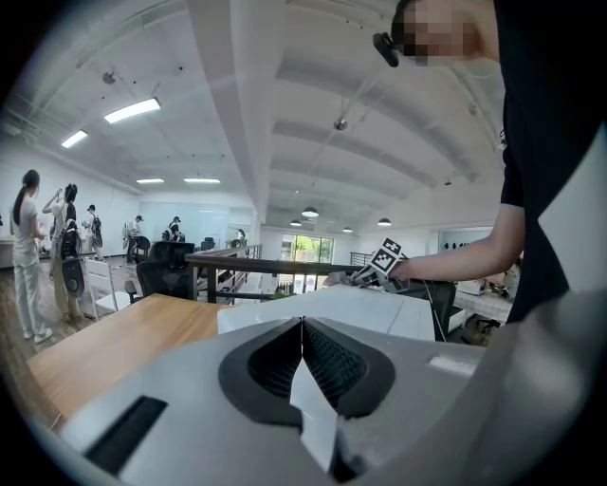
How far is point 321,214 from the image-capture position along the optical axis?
20.021ft

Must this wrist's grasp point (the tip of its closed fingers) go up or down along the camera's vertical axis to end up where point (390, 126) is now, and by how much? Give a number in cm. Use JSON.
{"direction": "up", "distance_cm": 242.0}

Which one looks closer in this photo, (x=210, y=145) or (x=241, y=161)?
(x=241, y=161)

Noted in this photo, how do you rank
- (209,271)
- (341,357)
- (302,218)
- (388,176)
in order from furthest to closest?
(302,218)
(388,176)
(209,271)
(341,357)

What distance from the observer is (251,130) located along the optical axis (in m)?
1.350

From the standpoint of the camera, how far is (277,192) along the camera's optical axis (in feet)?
17.984

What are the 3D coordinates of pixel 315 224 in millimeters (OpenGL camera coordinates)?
(517, 843, -6129)

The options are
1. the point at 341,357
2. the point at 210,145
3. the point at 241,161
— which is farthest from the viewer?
the point at 210,145

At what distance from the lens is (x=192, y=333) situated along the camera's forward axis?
1.397 feet

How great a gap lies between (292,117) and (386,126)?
1.914 metres

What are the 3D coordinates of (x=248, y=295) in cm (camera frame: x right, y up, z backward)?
(-35.9, -33.6, -87.2)

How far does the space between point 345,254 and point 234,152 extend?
5.394 metres

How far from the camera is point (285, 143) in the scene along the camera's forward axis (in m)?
3.219

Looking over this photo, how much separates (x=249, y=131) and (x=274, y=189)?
4203mm

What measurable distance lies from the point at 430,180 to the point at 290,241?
5772mm

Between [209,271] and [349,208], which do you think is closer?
[209,271]

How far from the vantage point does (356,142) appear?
290.7 centimetres

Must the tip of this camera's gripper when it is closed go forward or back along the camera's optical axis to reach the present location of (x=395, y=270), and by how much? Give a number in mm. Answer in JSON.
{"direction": "forward", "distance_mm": 249}

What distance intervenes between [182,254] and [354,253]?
581.5 cm

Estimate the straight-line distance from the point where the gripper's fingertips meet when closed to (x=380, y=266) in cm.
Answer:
32.5

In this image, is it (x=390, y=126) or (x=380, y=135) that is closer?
(x=390, y=126)

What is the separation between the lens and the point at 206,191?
4.412 meters

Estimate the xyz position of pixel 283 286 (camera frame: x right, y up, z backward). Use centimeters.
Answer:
(-113.9, -238.0, -788.2)

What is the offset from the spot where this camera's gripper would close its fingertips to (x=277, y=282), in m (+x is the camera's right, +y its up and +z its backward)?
(-1.465, -2.108, -7.760)

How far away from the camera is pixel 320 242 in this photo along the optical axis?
239.68 inches

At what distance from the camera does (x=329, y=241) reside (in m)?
6.066

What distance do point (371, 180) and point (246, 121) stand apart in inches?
181.74
